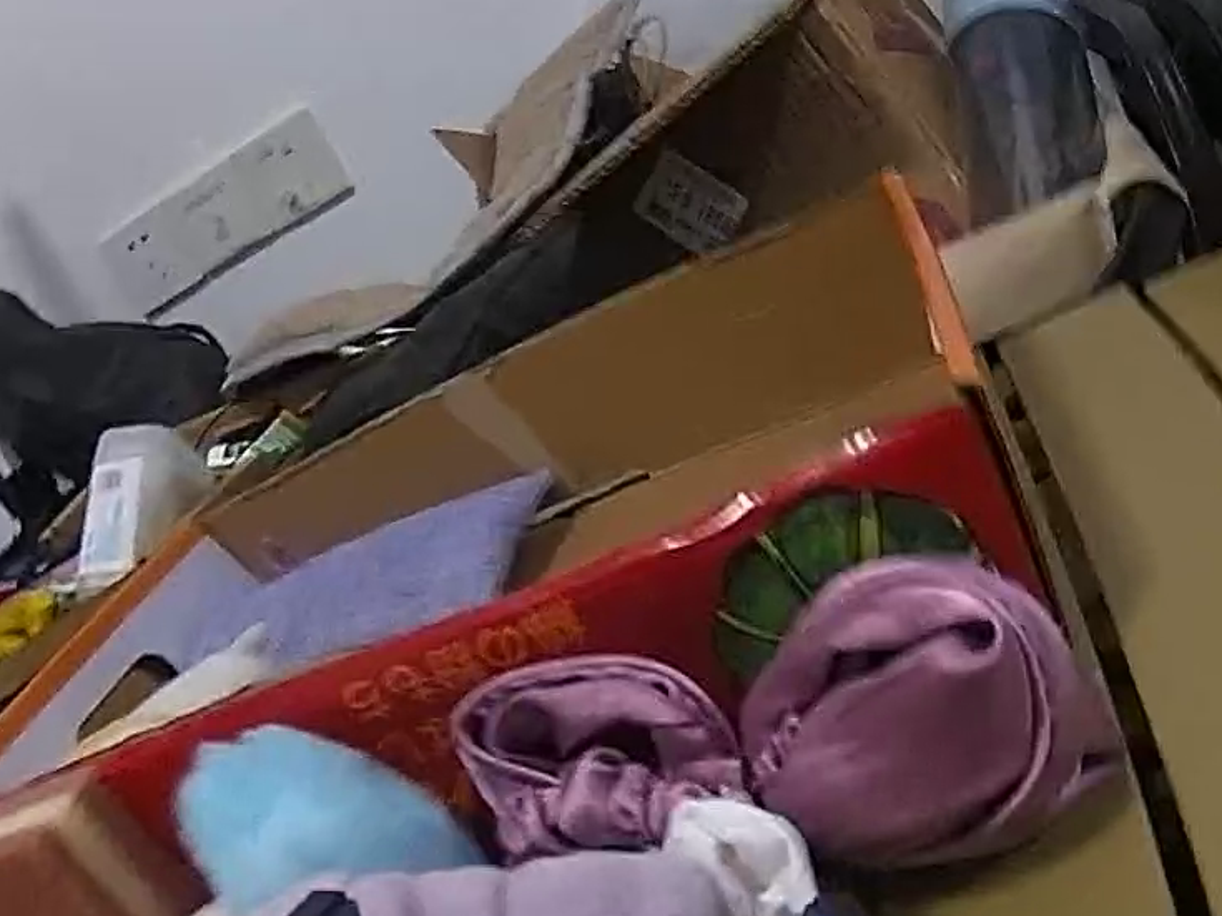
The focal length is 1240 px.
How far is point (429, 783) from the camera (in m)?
0.271
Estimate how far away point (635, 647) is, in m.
0.243
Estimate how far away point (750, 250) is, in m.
0.418
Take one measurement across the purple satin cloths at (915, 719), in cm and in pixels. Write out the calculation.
Actual size: about 5.5 cm
Opposite edges: (819, 591), (1013, 849)
Size in the image = sqrt((1013 - 819)^2 + (849 - 591)^2) = 323 px
